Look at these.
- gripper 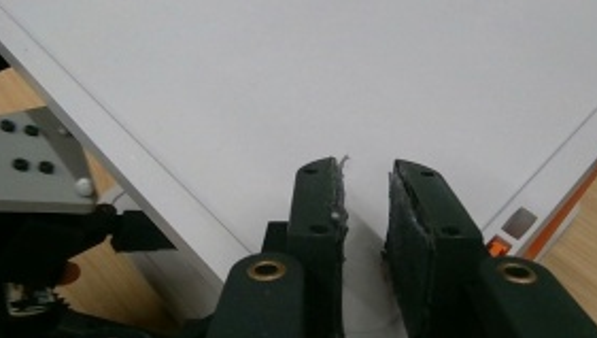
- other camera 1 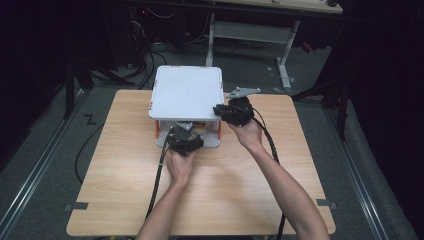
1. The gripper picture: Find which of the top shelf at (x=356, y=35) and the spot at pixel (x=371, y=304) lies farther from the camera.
top shelf at (x=356, y=35)
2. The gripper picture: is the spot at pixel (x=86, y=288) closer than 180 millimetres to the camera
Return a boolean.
False
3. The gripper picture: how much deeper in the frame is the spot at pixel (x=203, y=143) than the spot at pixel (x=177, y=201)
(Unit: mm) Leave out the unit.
22
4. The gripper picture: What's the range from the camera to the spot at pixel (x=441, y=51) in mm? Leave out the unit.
190
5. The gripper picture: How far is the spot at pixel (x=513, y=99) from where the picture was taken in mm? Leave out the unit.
169
